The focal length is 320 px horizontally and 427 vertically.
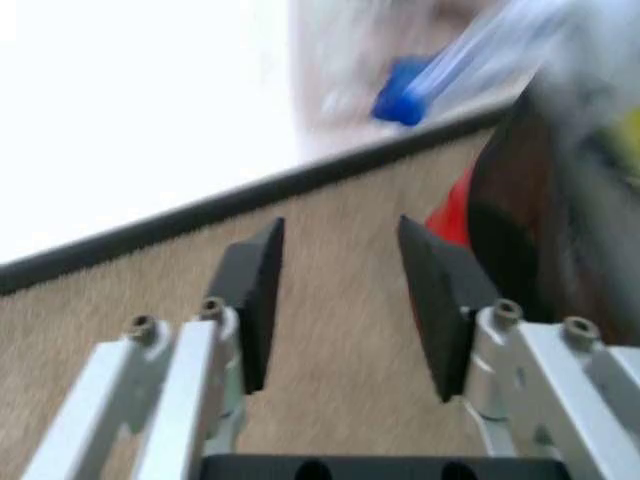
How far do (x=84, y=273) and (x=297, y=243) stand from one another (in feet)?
1.14

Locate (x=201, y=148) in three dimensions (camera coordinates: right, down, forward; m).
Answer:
(-0.160, -0.100, 0.451)

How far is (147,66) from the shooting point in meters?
0.35

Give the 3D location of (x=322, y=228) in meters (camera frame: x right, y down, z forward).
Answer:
(0.010, -0.020, 0.566)

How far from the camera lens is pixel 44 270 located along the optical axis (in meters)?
0.50

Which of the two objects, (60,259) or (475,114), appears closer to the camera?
(60,259)

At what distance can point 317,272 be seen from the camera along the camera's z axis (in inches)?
21.07

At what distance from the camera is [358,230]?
0.57m

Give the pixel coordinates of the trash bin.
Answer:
(520, 241)

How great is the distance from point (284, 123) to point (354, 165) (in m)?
0.16

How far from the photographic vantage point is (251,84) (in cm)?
41.1

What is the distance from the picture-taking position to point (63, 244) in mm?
483

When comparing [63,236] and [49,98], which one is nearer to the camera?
[49,98]

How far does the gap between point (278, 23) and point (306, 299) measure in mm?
297

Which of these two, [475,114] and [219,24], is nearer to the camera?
[219,24]

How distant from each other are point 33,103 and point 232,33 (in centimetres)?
21.6

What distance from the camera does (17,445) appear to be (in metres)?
0.43

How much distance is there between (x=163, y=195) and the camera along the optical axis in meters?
0.49
